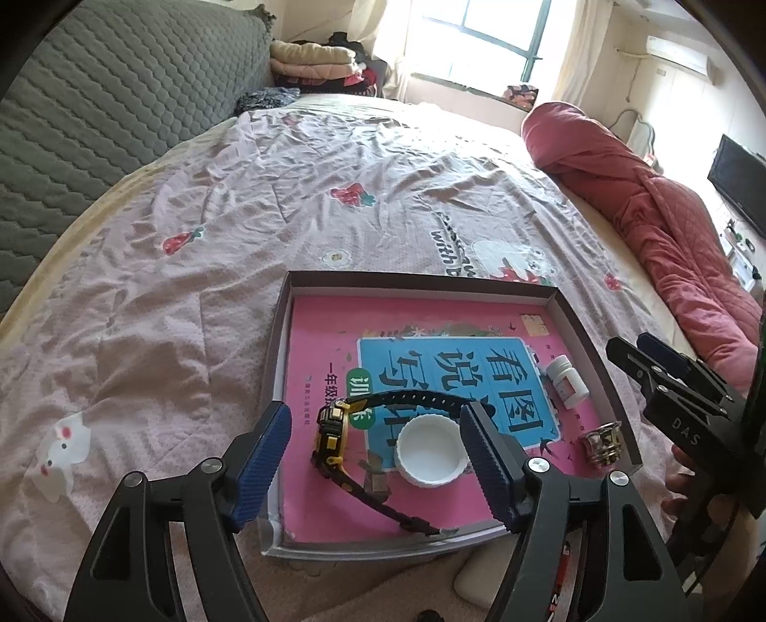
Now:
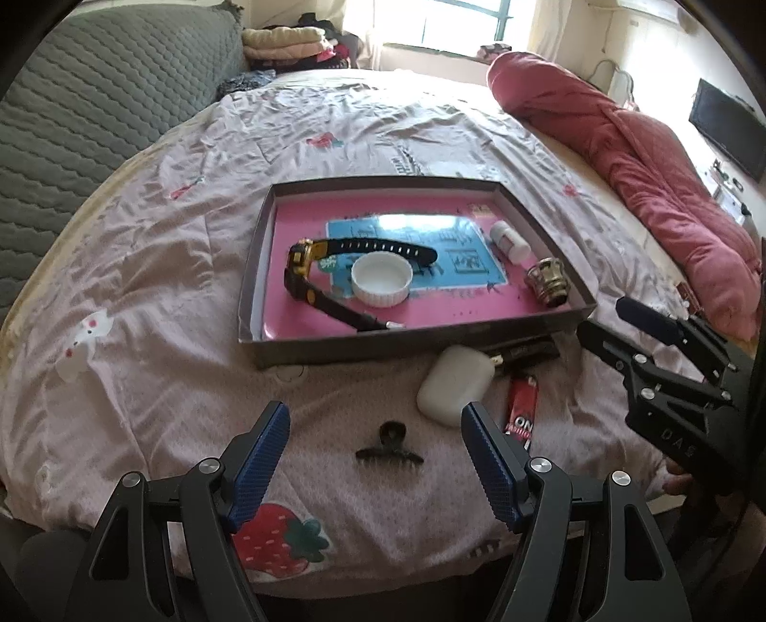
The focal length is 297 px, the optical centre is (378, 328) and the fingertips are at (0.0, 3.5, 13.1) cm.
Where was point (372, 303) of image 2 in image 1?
[418, 485]
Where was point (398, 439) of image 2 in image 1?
out of view
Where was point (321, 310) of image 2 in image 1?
[356, 498]
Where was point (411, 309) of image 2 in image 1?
[460, 488]
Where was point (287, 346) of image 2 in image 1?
[316, 554]
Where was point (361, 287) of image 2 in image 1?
[406, 469]
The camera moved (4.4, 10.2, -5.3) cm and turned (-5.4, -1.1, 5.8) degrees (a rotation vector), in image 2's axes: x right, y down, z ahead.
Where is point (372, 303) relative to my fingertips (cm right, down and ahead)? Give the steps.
In image 1: (418, 485)
Lens distortion: too large to triangulate
Depth by eye ≈ 23.3 cm
Right of the camera = (x − centre x) × depth / focal length = (372 − 378) × 23.3 / 297 = -0.5 cm
Down from the camera = (y − centre y) × depth / focal length = (303 − 328) × 23.3 / 297 = -2.0 cm
From the fingertips = (right, down, depth) − fingertips = (-0.5, -2.0, 23.3) − (0.0, 3.5, 13.1) = (-0.5, -5.5, 10.2) cm
Is that point where the fingertips would close? no
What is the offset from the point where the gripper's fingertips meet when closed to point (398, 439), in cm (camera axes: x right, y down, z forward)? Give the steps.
In image 1: out of view, so can't triangulate
Depth by eye ≈ 17.6 cm
Right of the camera ≈ 1.3 cm
Down from the camera ≈ 6.9 cm
From the fingertips = (right, down, depth) − fingertips = (1.3, 6.9, 17.6) − (0.0, 3.5, 13.1) = (1.3, 3.4, 4.5) cm
Is that point where the fingertips would close? no
